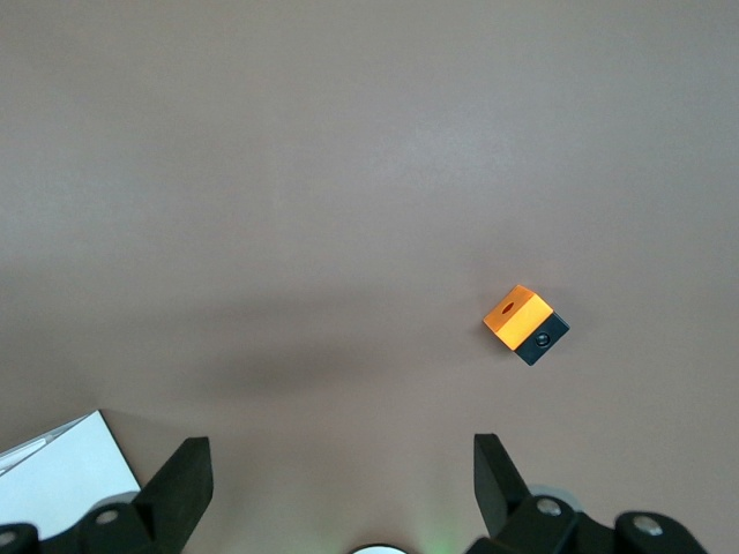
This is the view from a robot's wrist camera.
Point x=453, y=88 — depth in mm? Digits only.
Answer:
588
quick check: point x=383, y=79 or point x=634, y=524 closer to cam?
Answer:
point x=634, y=524
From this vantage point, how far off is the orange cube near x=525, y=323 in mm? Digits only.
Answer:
558
